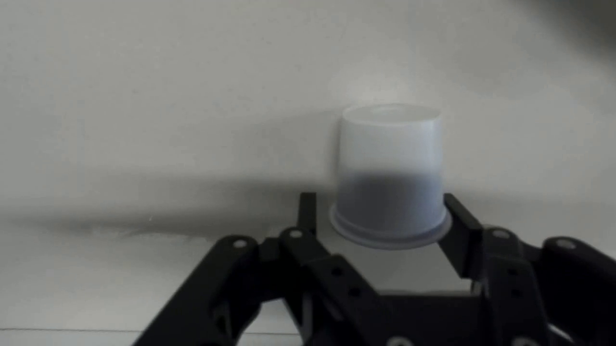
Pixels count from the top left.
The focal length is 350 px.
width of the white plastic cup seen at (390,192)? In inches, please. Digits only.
1.7
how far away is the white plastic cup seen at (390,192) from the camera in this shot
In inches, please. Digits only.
5.4
